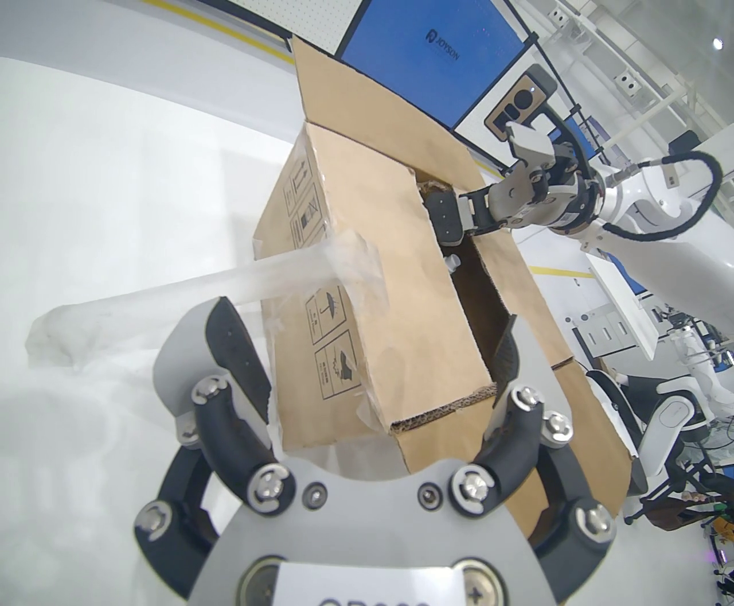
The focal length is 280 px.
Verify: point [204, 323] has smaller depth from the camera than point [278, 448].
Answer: Yep.
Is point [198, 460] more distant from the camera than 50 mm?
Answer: Yep.
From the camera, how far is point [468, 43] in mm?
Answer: 2089
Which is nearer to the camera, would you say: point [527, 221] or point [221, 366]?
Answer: point [221, 366]
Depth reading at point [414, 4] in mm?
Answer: 1755
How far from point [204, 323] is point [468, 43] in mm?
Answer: 3019
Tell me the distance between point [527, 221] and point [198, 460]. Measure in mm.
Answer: 317
